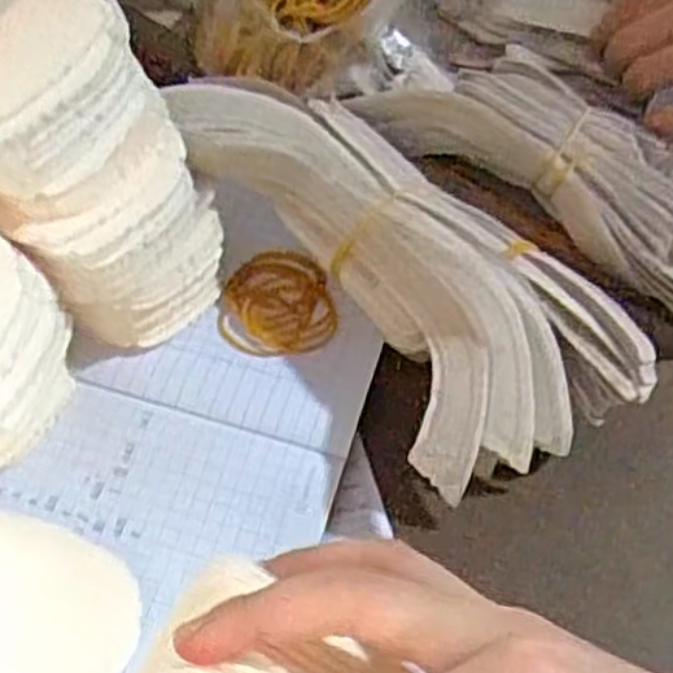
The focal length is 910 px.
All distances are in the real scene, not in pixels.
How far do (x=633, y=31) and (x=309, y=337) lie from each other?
24.0 centimetres

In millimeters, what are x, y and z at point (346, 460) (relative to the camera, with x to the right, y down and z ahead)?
(5, 57, 414)

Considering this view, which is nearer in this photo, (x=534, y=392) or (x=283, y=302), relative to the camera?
(x=534, y=392)

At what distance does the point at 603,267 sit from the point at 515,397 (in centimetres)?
11.8

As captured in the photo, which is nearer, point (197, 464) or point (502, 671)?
point (502, 671)

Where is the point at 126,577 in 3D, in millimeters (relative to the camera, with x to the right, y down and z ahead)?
(-87, 100, 374)

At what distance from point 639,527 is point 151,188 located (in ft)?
0.88

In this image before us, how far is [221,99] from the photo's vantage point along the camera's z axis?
42.8 cm

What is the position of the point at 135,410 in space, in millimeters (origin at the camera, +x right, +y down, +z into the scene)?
(-92, 34, 417)

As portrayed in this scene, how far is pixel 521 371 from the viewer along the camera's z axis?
39.6cm

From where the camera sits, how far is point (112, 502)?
39.4 centimetres

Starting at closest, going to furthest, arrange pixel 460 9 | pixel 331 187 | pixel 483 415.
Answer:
pixel 483 415 → pixel 331 187 → pixel 460 9

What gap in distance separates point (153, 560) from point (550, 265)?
223mm

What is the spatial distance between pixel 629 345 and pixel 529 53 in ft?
0.76

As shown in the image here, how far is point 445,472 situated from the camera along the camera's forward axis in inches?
14.93

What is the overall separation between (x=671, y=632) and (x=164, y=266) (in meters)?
0.27

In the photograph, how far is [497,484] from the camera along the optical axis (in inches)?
16.60

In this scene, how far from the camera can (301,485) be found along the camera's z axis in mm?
401

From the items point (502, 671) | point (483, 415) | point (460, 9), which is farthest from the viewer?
point (460, 9)

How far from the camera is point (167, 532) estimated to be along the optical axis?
1.276 ft

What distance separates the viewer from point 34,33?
265 mm

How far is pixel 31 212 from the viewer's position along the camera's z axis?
1.074ft
